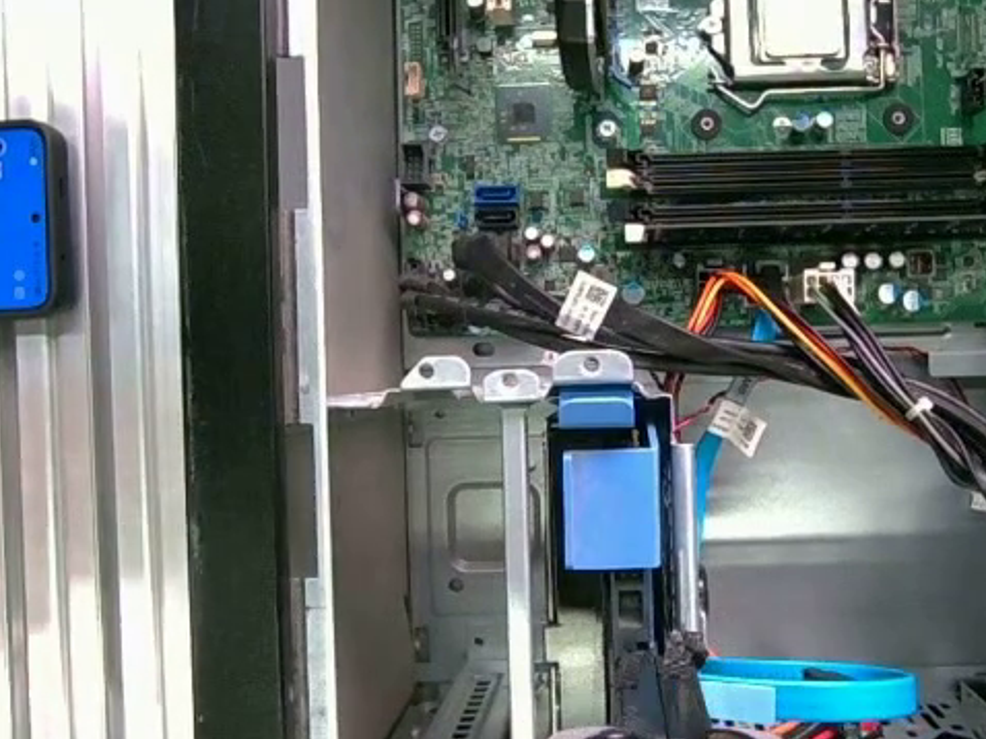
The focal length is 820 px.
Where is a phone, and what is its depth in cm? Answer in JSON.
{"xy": [3, 164], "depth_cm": 32.4}
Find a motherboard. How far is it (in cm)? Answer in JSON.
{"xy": [677, 71], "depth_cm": 31.8}
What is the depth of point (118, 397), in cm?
33.8
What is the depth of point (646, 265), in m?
0.32
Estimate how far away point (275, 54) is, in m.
0.17
